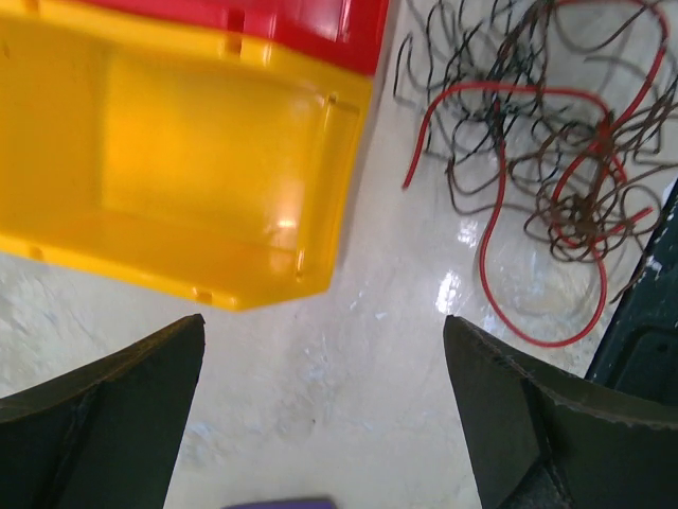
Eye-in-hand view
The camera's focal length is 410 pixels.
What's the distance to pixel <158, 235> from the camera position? That's 0.246 meters.
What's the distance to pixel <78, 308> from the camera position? That's 0.302 meters.
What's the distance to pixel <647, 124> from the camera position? That's 0.228 meters.
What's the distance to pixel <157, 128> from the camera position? That's 0.257 meters.
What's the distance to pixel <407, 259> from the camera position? That's 0.266 meters.
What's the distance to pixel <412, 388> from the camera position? That's 0.291 meters.
